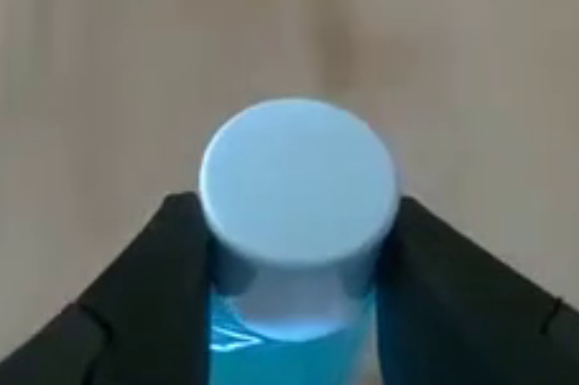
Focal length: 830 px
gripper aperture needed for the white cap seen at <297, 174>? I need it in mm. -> 21
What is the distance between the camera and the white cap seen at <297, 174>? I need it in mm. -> 96
